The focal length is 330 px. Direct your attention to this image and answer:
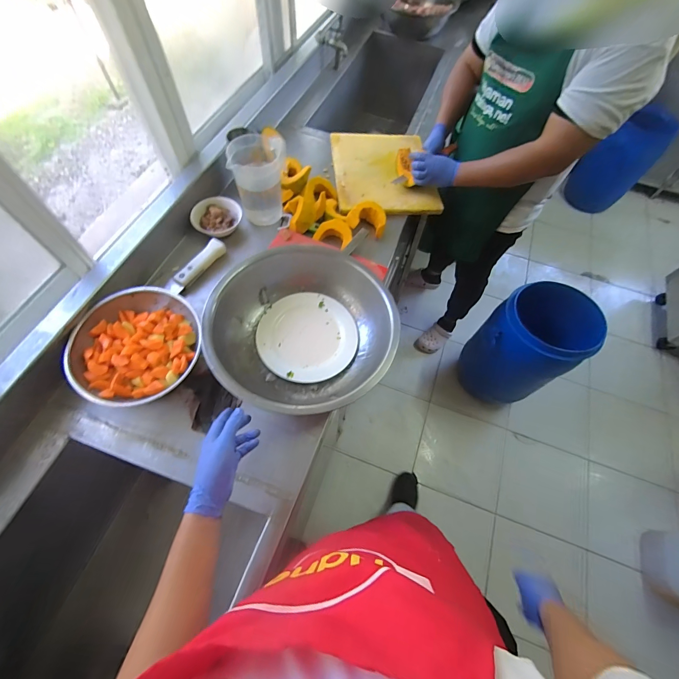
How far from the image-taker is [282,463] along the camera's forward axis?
28.37 inches

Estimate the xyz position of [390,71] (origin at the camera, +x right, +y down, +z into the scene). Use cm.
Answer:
(26.6, -140.6, 172.5)

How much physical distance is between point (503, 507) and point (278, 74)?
2030 millimetres

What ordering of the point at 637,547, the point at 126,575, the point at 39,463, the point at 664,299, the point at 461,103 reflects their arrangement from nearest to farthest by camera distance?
the point at 39,463 < the point at 126,575 < the point at 461,103 < the point at 637,547 < the point at 664,299

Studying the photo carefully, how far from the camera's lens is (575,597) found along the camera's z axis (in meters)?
1.30

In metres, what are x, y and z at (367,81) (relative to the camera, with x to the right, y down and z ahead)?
(0.150, -1.395, 1.779)

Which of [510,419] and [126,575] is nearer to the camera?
[126,575]

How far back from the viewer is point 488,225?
1.19 m

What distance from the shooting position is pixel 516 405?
1.70m

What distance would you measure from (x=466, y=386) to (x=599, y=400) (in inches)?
25.77

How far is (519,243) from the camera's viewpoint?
7.416 ft

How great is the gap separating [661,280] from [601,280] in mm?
312

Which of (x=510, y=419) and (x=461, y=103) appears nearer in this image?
(x=461, y=103)

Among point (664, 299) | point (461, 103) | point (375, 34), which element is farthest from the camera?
point (664, 299)

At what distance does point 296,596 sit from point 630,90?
1170 mm

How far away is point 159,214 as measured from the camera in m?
0.86

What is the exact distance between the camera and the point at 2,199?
64.2cm

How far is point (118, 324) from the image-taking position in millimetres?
764

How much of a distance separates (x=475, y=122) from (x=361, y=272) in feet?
2.19

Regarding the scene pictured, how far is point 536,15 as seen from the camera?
85.7 cm

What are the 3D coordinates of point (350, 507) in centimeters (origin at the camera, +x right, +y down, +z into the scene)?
(4.9, 72.2, 141.2)

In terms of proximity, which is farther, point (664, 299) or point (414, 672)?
point (664, 299)

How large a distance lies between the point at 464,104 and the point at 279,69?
725 millimetres
